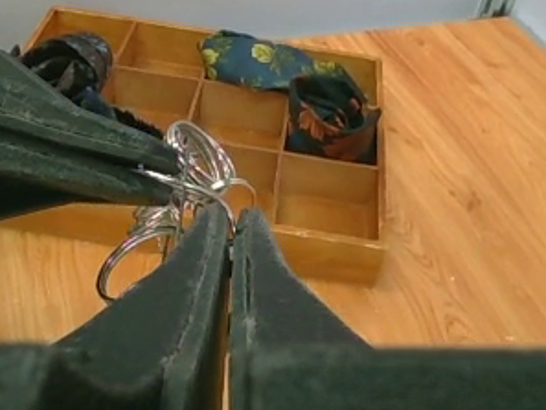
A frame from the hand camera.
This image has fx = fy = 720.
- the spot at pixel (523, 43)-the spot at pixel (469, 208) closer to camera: spot at pixel (469, 208)
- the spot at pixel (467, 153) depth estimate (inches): 28.0
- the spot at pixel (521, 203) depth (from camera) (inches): 26.4
